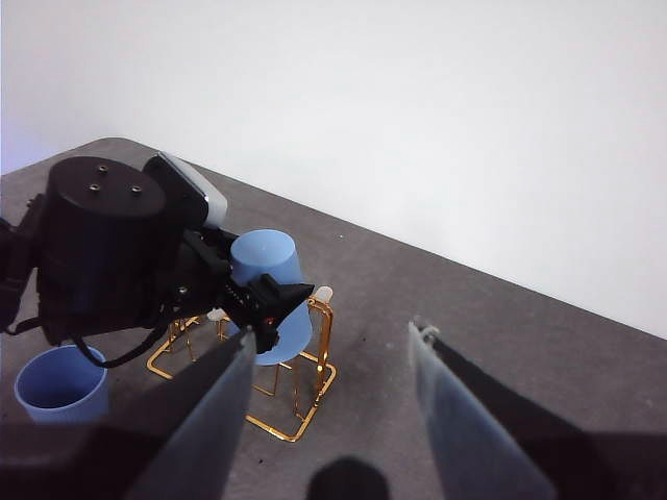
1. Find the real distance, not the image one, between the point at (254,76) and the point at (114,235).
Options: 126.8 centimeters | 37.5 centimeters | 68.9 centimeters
68.9 centimeters
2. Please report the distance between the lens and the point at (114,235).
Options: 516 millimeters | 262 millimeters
262 millimeters
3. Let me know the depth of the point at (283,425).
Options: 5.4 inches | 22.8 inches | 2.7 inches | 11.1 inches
22.8 inches
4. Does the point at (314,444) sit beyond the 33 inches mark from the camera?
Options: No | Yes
No
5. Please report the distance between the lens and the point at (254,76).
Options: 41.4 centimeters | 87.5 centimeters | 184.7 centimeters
87.5 centimeters
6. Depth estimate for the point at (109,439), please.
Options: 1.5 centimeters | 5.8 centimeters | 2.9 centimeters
5.8 centimeters
